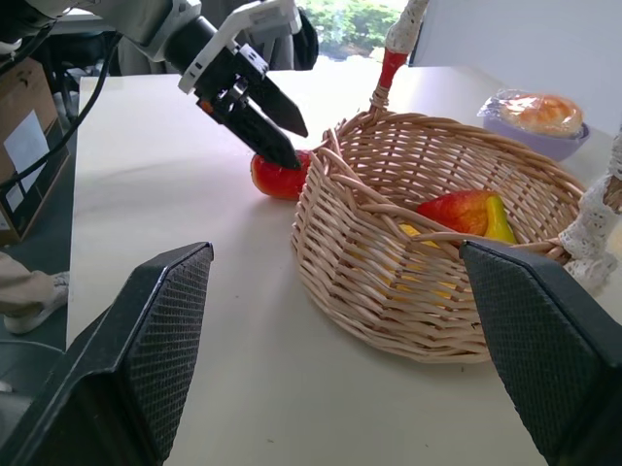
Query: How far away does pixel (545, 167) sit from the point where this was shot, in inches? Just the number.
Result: 11.2
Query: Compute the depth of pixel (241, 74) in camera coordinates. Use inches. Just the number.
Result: 11.9
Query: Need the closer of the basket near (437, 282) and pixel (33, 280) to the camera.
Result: basket near (437, 282)
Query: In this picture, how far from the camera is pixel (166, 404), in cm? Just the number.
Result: 6.9
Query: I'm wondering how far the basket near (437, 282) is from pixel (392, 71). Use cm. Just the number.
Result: 16.6
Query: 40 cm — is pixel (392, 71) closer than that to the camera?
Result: yes
